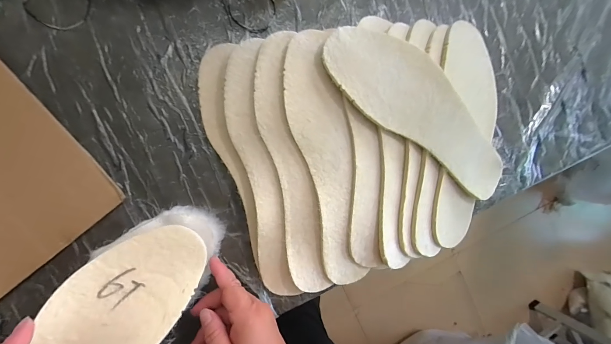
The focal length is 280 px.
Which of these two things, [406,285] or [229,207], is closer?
[229,207]

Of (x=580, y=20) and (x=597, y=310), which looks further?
(x=597, y=310)

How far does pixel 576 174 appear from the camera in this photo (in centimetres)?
113.2

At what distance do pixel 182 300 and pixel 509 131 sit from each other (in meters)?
0.437

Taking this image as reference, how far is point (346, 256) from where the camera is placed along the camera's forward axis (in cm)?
31.3

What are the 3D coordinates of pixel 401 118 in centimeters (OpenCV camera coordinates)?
(10.5, -5.8, 30.7)

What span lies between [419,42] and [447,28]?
0.047 m

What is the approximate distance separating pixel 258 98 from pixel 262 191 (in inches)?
3.91

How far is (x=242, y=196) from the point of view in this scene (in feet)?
1.026

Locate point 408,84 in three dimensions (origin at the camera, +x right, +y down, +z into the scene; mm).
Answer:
(112, -96, 306)

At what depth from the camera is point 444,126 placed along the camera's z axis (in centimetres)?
32.0

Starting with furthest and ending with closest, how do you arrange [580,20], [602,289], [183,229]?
[602,289] > [580,20] > [183,229]

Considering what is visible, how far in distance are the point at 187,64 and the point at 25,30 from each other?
0.540 ft

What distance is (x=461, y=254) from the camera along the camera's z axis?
1268 mm

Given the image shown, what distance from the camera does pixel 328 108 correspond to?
0.301 m

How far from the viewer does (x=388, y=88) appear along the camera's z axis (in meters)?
0.302

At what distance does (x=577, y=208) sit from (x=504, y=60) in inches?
49.47

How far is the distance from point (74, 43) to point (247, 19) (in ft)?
0.611

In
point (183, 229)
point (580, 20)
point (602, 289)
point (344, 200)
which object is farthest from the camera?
point (602, 289)

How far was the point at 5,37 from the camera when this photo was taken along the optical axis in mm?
292

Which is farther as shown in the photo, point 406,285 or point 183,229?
point 406,285

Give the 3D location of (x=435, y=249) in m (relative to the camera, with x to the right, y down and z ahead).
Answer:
(0.158, 0.094, 0.340)

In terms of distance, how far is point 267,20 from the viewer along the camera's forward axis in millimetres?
327
